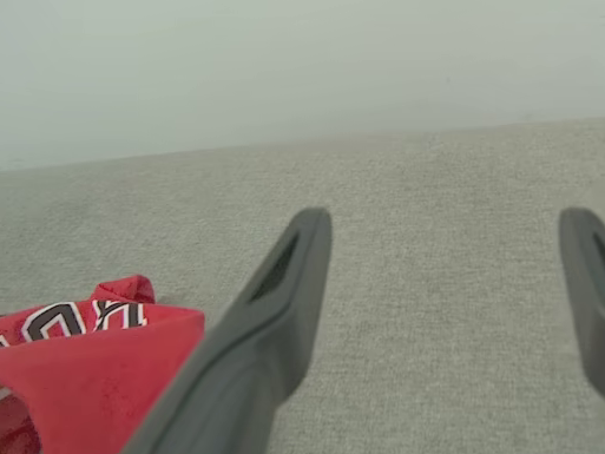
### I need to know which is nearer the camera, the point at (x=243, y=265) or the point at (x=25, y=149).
The point at (x=243, y=265).

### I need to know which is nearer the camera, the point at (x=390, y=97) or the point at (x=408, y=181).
The point at (x=408, y=181).

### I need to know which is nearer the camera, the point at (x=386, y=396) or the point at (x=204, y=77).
The point at (x=386, y=396).

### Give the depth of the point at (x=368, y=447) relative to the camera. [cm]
Roughly 24.6 cm from the viewpoint.

